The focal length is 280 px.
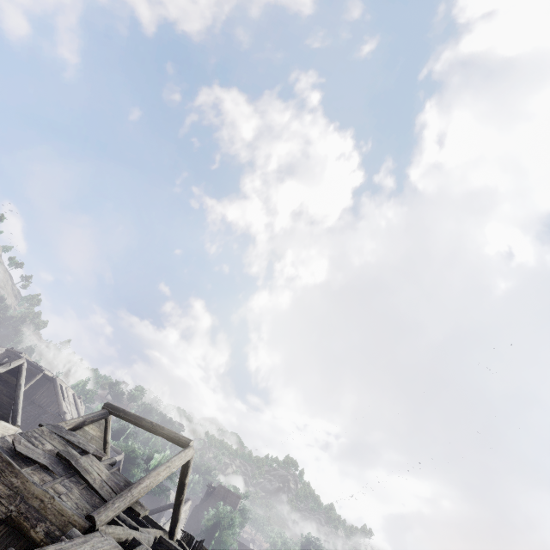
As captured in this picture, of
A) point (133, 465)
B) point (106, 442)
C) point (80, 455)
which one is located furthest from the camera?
point (133, 465)

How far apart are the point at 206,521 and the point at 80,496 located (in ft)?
116

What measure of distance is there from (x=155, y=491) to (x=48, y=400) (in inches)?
741

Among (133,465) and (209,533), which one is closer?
(209,533)

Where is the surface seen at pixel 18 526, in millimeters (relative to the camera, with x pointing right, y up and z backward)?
(-6526, -6395, -6996)

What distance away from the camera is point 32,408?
31.9 metres

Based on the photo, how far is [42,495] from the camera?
297 inches

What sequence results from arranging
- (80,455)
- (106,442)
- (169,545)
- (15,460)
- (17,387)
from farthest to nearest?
1. (17,387)
2. (106,442)
3. (169,545)
4. (80,455)
5. (15,460)

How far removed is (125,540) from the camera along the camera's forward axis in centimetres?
855

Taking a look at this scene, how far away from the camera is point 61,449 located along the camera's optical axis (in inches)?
375

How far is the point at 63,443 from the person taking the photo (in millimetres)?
9789

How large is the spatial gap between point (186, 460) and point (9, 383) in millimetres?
16537

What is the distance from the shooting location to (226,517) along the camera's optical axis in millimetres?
35938

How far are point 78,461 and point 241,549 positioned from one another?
46.1 meters

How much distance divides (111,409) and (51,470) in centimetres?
513

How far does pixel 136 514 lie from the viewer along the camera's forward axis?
27.3ft

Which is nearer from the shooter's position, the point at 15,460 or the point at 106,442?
the point at 15,460

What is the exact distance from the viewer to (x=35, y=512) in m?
7.22

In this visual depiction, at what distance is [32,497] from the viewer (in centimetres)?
750

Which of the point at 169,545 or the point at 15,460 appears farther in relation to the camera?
the point at 169,545

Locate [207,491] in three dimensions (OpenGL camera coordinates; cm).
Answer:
(-1146, -3672, -4672)

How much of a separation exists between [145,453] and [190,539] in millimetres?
30938

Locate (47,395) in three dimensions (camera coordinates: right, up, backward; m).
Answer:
(-27.33, -14.52, -33.06)
